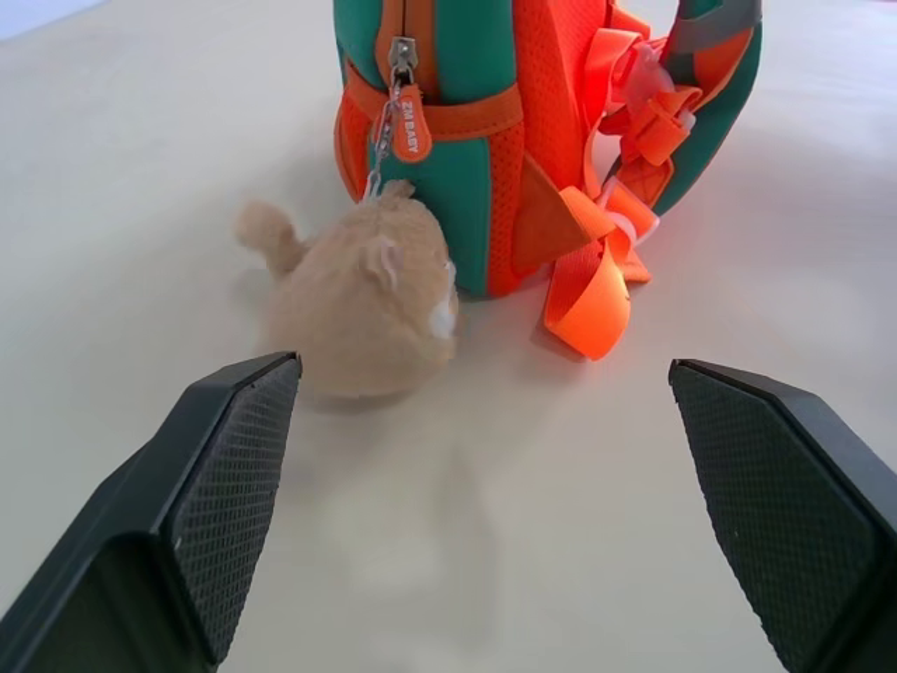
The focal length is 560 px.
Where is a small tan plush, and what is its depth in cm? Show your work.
Position in the image: (365, 296)
Endpoints: (270, 306), (454, 280)
Apparent span = sqrt((454 - 270)^2 + (306 - 280)^2) = 186 px
Physical span: about 6.4 cm
Distance from the camera = focal length * physical span / apparent span = 560 * 6.4 / 186 = 19.3 cm
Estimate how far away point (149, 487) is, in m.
0.061
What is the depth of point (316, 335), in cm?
17.9
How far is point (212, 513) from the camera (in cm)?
6.7
